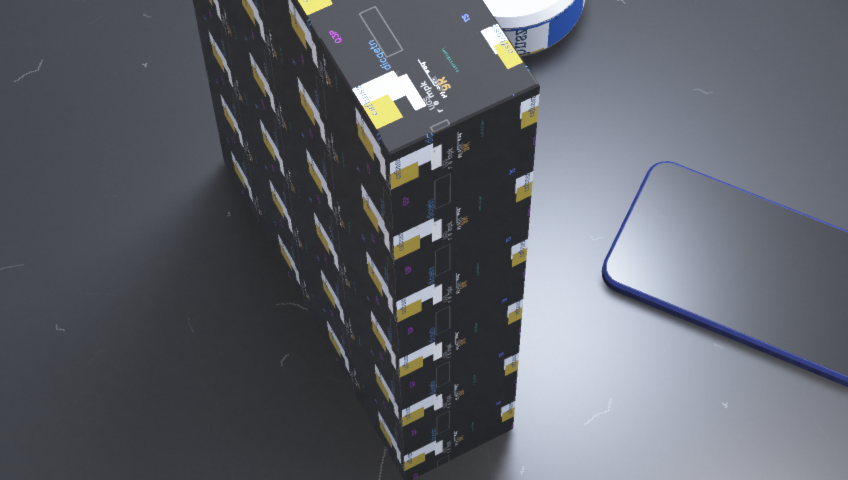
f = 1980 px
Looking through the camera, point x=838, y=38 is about 102 centimetres away.
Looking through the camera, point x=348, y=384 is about 93 centimetres away.
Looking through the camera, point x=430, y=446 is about 89 centimetres away.
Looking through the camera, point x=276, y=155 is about 85 centimetres away.
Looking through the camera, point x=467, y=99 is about 66 centimetres away.
